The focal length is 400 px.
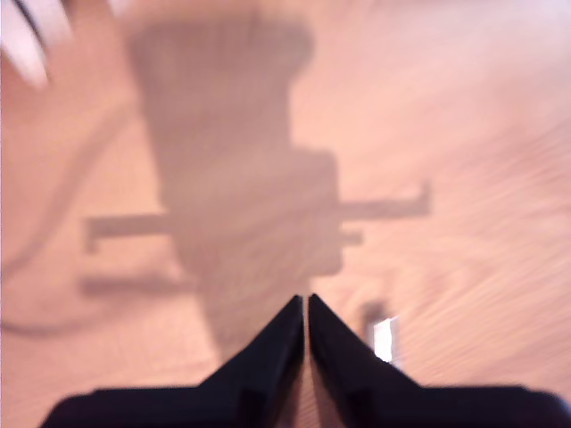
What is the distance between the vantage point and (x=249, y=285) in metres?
0.227

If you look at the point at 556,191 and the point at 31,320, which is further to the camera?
the point at 556,191

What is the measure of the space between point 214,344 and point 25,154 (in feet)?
0.475

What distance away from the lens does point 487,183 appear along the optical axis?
237mm

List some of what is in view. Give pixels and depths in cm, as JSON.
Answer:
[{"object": "light-brown wooden counter", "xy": [465, 178], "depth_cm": 23.6}]

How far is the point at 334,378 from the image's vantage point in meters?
0.084

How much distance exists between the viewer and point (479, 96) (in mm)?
235

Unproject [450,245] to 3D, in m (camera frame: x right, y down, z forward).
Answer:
(0.090, 0.014, 0.235)

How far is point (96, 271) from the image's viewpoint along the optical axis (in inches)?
8.71

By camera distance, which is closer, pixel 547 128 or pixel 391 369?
pixel 391 369

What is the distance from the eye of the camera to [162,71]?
222mm

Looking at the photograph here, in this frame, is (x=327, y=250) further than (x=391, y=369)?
Yes

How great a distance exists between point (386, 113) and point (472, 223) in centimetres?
8.1

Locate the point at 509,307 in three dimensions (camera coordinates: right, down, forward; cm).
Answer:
(12.5, 5.0, 23.8)

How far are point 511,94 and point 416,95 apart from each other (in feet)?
0.187

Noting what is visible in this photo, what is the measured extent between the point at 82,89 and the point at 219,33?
0.080 metres

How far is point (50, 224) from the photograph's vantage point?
0.219 metres

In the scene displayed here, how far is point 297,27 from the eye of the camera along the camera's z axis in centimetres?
22.6
